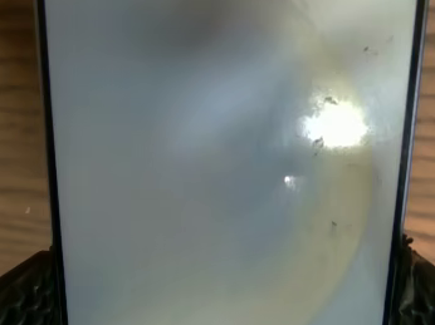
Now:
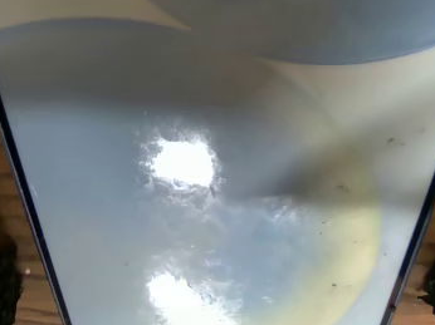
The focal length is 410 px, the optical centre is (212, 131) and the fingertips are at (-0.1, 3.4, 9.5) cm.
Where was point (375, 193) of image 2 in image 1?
[360, 104]
